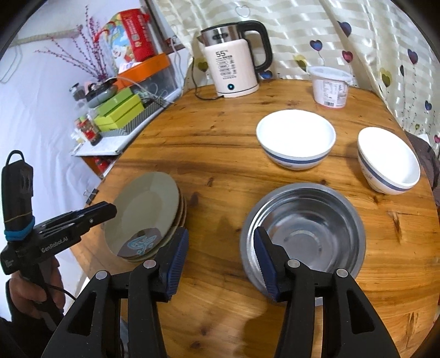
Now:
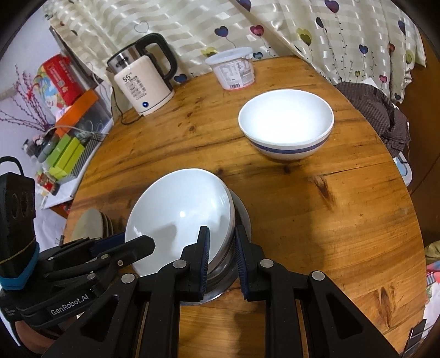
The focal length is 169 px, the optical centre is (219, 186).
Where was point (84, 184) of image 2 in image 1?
[139, 143]
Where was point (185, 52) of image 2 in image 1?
[278, 51]
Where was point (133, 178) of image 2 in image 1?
[217, 156]
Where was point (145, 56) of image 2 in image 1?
[244, 40]
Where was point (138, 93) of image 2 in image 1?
[227, 73]
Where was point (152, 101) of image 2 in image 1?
[238, 86]
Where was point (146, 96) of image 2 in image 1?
[234, 79]
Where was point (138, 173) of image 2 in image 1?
[223, 153]
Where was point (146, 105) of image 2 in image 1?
[231, 88]
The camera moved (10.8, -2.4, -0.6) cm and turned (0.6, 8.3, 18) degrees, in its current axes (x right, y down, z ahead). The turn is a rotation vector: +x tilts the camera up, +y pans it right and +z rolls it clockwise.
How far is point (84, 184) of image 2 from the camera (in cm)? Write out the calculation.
Same point in image 1: (139, 143)
Lens distortion: too large to triangulate
Depth ≈ 41.6 cm
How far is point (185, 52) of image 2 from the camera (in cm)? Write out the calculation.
Same point in image 1: (278, 51)
Lens distortion: too large to triangulate
Depth ≈ 43.8 cm
